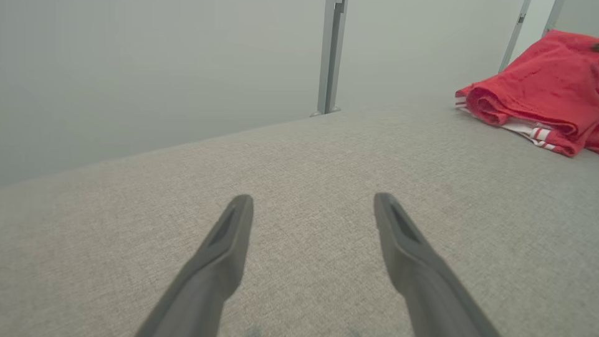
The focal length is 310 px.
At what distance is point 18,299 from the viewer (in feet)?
0.503

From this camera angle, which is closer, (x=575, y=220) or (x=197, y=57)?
(x=575, y=220)

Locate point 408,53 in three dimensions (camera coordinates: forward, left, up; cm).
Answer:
(92.0, -33.5, 35.3)

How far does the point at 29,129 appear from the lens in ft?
1.654

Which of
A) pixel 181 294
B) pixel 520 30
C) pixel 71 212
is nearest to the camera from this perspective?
pixel 181 294

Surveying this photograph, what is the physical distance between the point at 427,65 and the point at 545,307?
3.229ft

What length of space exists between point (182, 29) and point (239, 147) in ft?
1.166

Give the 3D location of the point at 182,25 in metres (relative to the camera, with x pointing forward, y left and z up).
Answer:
(0.560, 0.206, 0.254)

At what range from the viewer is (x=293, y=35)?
0.689 m

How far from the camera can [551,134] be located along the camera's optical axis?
0.352 metres

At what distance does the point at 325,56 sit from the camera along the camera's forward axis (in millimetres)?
763

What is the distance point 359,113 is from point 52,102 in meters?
0.491

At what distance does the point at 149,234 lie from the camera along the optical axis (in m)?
0.197

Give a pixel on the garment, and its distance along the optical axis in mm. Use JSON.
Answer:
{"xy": [549, 92], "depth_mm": 389}

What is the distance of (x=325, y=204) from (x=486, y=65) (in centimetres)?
130.3

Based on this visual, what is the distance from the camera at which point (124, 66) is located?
1.772 ft

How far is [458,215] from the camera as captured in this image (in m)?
0.222
